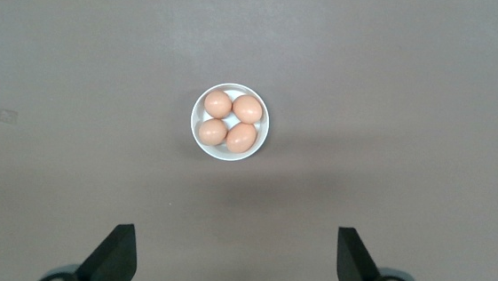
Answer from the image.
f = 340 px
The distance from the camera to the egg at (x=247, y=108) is 51.8 centimetres.
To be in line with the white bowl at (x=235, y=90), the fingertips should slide 2.8 centimetres to the left.
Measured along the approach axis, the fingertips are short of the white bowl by 38.9 centimetres.
